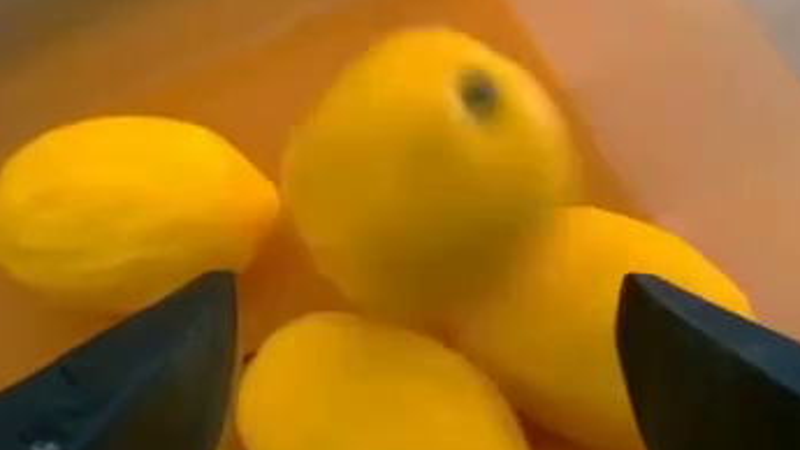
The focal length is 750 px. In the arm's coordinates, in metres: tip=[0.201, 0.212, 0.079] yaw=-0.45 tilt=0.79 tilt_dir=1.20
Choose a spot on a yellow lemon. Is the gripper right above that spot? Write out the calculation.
Yellow lemon: pixel (386, 446)
Going straight down, the gripper lands at: (406, 373)
Gap right in the picture: about -0.004 m
Gap up in the picture: about -0.014 m
Picture right, in the arm's axes = (cos(yaw), sin(yaw)) = (cos(-0.45), sin(-0.45)) = (0.900, -0.435)
Picture up, in the arm's axes = (-sin(yaw), cos(yaw)) = (0.435, 0.900)
Move = gap right * picture right + gap up * picture up = -0.004 * (0.900, -0.435) + (-0.014) * (0.435, 0.900) = (-0.010, -0.011) m
Target = tip + move = (0.201, 0.212) + (-0.010, -0.011) = (0.191, 0.201) m
Distance to move = sqrt((-0.010)^2 + (-0.011)^2) = 0.015 m
Lined up (within 0.02 m)? 0.015 < 0.02, so yes
